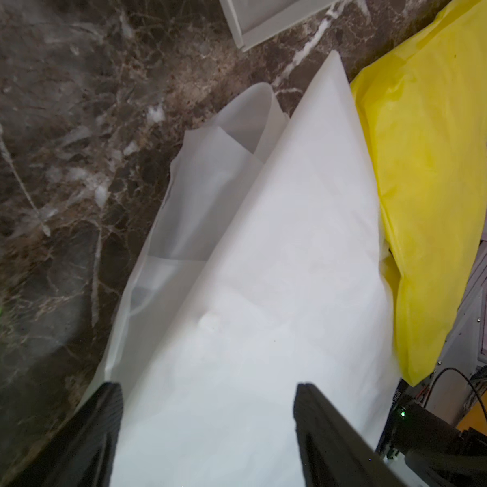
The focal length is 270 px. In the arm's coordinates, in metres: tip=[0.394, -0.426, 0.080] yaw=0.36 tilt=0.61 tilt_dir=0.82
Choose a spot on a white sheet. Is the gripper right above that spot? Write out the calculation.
White sheet: pixel (283, 315)
Spot straight below the gripper: (150, 325)
Error right in the picture ≈ 0.059 m
Error up in the picture ≈ 0.004 m
Picture right, in the arm's axes = (cos(yaw), sin(yaw)) = (cos(0.36), sin(0.36)) = (0.936, 0.352)
Picture up, in the arm's axes = (-sin(yaw), cos(yaw)) = (-0.352, 0.936)
Move = error right · picture right + error up · picture up = 0.059 · (0.936, 0.352) + 0.004 · (-0.352, 0.936) = (0.054, 0.025) m
Goal = tip + move = (0.394, -0.426) + (0.054, 0.025) = (0.448, -0.401) m
Length of the move = √(0.054² + 0.025²) = 0.060 m
Lined up (within 0.02 m)? 0.060 ≥ 0.02, so no
